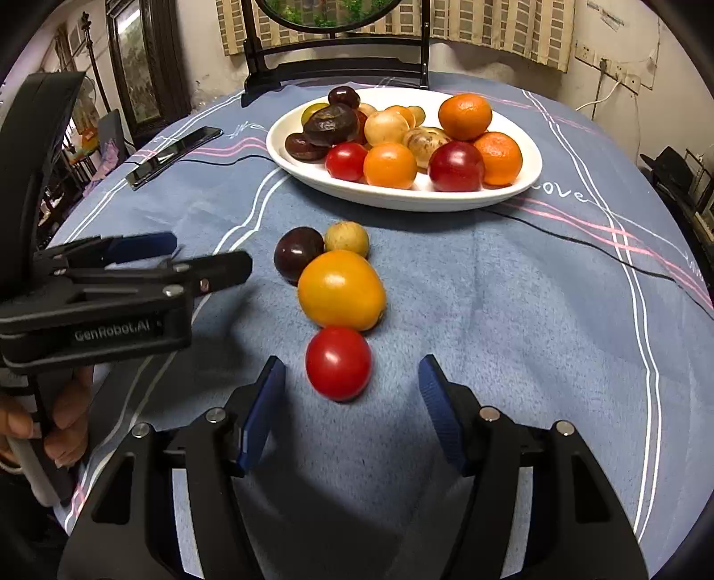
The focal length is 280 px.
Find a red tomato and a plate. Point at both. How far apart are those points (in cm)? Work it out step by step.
Red tomato: at (338, 357), depth: about 10.5 cm
Plate: at (420, 198), depth: about 14.5 cm
Gap in the image plane: about 8.9 cm
Depth gap = 14.5 - 10.5 = 4.0 cm
Straight-line distance = sqrt(gap in the image plane^2 + depth gap^2) = sqrt(8.9^2 + 4.0^2) = 9.8 cm
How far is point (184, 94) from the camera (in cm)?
100.6
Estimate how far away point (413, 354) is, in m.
0.125
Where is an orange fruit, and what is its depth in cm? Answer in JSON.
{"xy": [464, 115], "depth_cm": 16.1}
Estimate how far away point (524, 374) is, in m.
0.113
